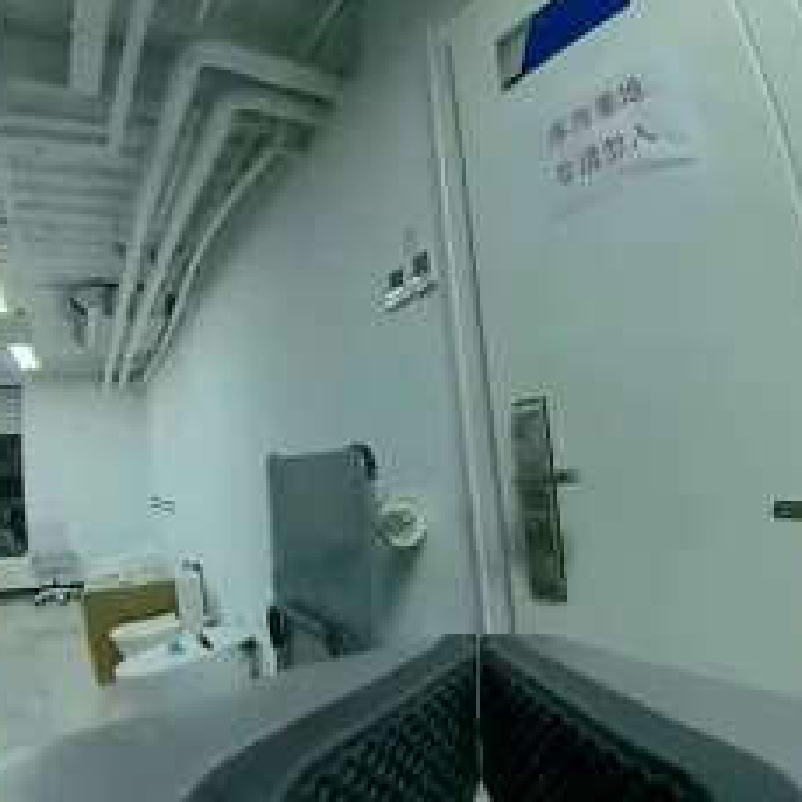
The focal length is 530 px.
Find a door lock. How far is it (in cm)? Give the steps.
Pixel: (534, 499)
Edges: (534, 397), (553, 599)
Size in pixels = sqrt((553 - 534)^2 + (599 - 397)^2) = 203 px
True size ≈ 33.6 cm
Distance = focal length * true size / size in pixels = 530 * 33.6 / 203 = 87.7 cm
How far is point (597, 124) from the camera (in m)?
0.763
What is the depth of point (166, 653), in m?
2.173
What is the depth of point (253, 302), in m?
2.126
